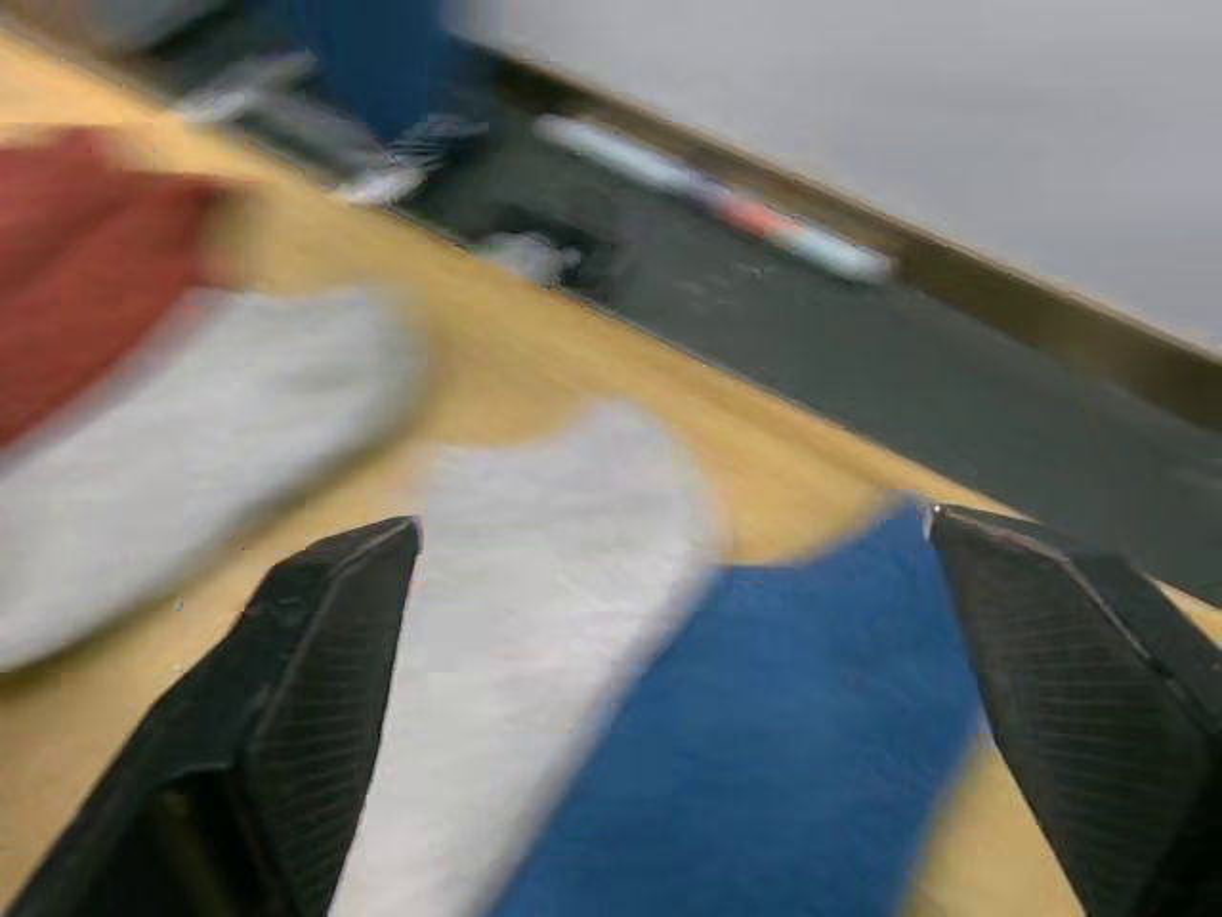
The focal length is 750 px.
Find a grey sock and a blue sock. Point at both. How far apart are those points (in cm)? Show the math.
Grey sock: at (514, 633), depth ~ 19.4 cm
Blue sock: at (766, 746), depth ~ 17.1 cm
Difference across the image ~ 6.4 cm
Depth difference = 19.4 - 17.1 = 2.3 cm
Distance = sqrt(difference across the image**2 + depth difference**2) = sqrt(6.4**2 + 2.3**2) = 6.8 cm
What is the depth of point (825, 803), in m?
0.165
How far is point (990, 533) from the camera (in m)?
0.089
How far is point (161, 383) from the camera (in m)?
0.239
